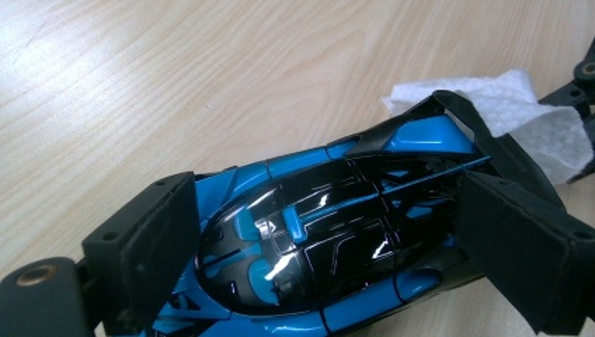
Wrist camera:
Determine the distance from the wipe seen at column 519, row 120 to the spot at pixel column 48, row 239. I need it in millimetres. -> Approximately 185 mm.
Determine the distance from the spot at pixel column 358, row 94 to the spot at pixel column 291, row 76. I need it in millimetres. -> Approximately 40 mm.
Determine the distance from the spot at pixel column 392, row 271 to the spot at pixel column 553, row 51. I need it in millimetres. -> Approximately 206 mm.
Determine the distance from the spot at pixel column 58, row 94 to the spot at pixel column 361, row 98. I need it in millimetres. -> Approximately 163 mm.
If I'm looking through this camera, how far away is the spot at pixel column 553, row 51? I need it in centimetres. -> Approximately 19.8 cm.
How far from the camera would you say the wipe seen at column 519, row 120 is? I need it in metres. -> Approximately 0.109 m.
